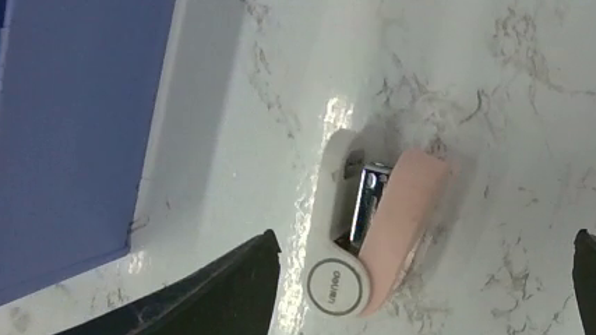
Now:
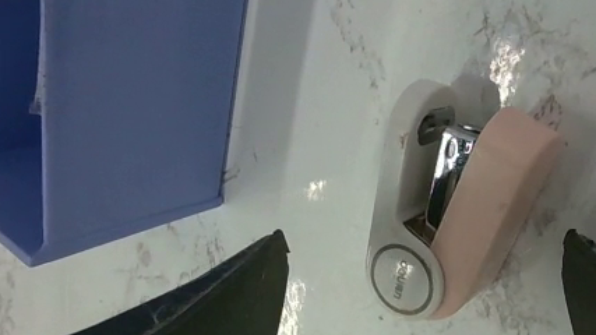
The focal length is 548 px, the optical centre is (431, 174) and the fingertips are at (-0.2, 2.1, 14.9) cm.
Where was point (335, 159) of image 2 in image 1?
[254, 201]
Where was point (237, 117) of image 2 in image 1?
[148, 170]
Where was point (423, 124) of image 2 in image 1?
[347, 163]
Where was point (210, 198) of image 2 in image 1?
[116, 249]
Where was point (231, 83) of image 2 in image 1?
[143, 140]
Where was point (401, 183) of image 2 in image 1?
[332, 209]
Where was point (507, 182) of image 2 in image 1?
[416, 202]
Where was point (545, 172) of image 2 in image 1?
[439, 193]
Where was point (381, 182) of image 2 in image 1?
[315, 209]
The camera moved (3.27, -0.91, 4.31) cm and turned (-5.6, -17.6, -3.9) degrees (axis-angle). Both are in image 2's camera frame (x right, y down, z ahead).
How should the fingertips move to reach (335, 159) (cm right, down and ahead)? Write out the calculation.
In image 1: (254, 201)
Lens distortion: small
Corrected for the turn = (254, 201) rotated by (5.6, 17.6, 3.9) degrees = (429, 141)
Disparity in x = 429 - 335 = 94 px
Pixels from centre = 429 - 431 = -2 px
Depth = (focal length * move right - pixels from centre * move ahead) / disparity = (548 * 3.27 - (-2) * 4.31) / 94 = (1791.96 - (-8.62)) / 94 = 1800.58 / 94 = 19.2 cm
Right of the camera = (x - centre x) * depth / focal length = (335 - 431) * 19.2 / 548 = -3.4 cm
Down from the camera = (y - centre y) * depth / focal length = (159 - 174) * 19.2 / 548 = -0.5 cm
From the fingertips = (right, down, depth) - fingertips = (-3.4, -0.5, 19.2) - (-0.2, 2.1, 14.9) = (-3.2, -2.6, 4.3) cm
Between the fingers? no
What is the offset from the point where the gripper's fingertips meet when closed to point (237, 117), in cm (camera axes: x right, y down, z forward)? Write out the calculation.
In image 1: (148, 170)
Lens distortion: small
Corrected for the turn = (148, 170) rotated by (5.6, 17.6, 3.9) degrees = (339, 107)
Disparity in x = 339 - 237 = 102 px
Pixels from centre = 339 - 431 = -92 px
Depth = (focal length * move right - pixels from centre * move ahead) / disparity = (548 * 3.27 - (-92) * 4.31) / 102 = (1791.96 - (-396.52)) / 102 = 2188.48 / 102 = 21.5 cm
Right of the camera = (x - centre x) * depth / focal length = (237 - 431) * 21.5 / 548 = -7.6 cm
Down from the camera = (y - centre y) * depth / focal length = (117 - 174) * 21.5 / 548 = -2.2 cm
From the fingertips = (right, down, depth) - fingertips = (-7.6, -2.2, 21.5) - (-0.2, 2.1, 14.9) = (-7.4, -4.3, 6.6) cm
Between the fingers? no
